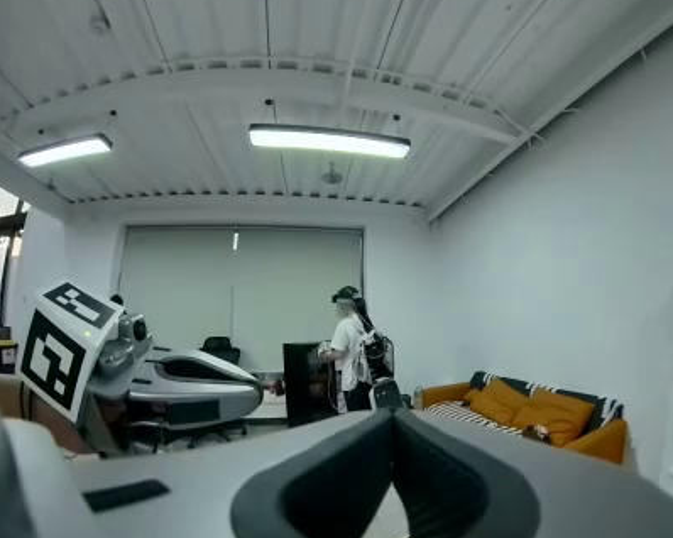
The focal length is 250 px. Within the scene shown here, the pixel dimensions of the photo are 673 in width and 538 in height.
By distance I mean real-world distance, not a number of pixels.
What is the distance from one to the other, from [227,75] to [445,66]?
60.78 inches

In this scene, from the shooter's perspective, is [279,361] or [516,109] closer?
[516,109]

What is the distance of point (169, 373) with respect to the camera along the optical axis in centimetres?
20.5

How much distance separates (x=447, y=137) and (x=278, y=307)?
2.87m

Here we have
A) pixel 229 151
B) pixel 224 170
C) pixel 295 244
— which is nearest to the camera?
pixel 229 151

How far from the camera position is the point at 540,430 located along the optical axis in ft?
3.59

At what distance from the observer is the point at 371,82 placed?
167.5 centimetres

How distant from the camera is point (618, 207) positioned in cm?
99.9

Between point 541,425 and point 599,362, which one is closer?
point 599,362

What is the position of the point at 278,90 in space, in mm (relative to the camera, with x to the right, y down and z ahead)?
(-448, -1236, 1634)

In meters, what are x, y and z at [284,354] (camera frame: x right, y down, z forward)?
(-0.576, 0.912, 2.723)

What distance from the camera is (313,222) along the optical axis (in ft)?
11.95

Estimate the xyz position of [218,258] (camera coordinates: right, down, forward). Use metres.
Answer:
(-1.659, -0.163, 3.592)

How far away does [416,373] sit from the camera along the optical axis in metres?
3.17

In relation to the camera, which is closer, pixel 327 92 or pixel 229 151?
pixel 327 92

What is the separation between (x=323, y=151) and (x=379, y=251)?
61.61 inches

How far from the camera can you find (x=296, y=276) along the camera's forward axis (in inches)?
142.00

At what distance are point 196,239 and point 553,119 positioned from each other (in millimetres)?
4406

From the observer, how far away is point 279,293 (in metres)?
3.53

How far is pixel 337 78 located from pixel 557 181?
1.87 meters

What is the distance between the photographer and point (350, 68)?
141.8 cm

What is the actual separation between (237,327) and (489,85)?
3.78 meters

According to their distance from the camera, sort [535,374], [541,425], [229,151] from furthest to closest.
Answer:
[229,151], [535,374], [541,425]
